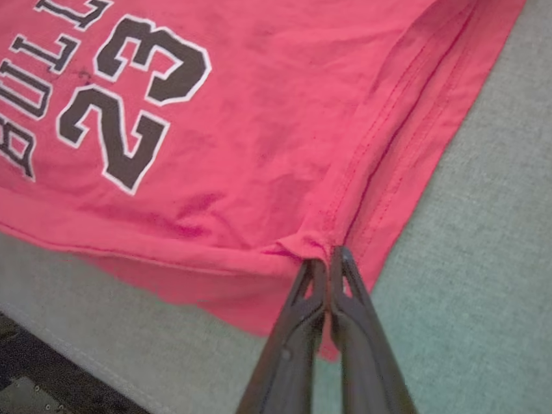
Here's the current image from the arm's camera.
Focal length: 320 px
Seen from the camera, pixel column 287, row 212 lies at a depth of 164 mm.
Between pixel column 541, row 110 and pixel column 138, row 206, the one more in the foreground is pixel column 541, row 110.
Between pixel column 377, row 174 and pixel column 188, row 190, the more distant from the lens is pixel column 188, row 190.
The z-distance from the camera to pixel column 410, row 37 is 163 mm.
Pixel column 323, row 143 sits 169 mm from the camera.
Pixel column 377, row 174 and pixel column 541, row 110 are 88 mm apart.
